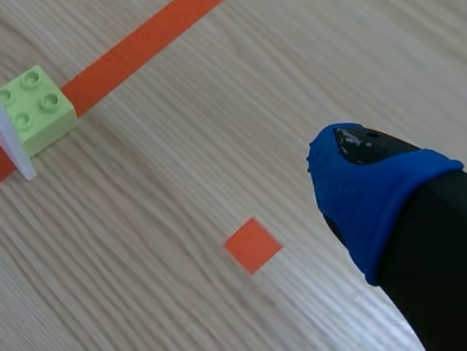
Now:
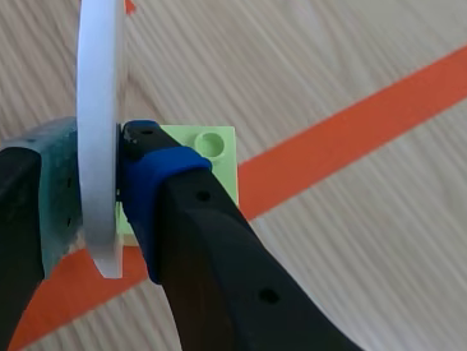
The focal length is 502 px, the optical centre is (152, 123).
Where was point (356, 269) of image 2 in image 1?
[179, 108]
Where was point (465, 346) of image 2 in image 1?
[254, 136]
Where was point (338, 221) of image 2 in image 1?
[164, 82]
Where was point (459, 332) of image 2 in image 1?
[250, 129]
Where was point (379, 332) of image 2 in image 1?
[198, 142]
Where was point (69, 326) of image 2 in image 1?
out of view
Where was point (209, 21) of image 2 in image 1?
out of view
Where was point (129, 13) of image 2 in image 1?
out of view
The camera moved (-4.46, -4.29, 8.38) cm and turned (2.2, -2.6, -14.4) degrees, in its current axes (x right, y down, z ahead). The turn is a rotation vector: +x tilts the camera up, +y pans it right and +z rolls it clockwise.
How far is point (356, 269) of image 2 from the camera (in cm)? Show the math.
In image 1: (179, 108)
Lens distortion: small
Without the rotation = (179, 108) rotated by (-2.2, 2.6, 14.4) degrees = (202, 137)
Disparity in x = 202 - 356 = -154 px
Pixels from centre = 202 - 152 = 50 px
Depth = (focal length * move right - pixels from centre * move ahead) / disparity = (502 * (-4.46) - 50 * 8.38) / (-154) = (-2238.92 - 419) / (-154) = -2657.92 / (-154) = 17.3 cm
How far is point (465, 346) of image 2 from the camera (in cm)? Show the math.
In image 1: (254, 136)
Lens distortion: too large to triangulate
Depth ~ 16.0 cm
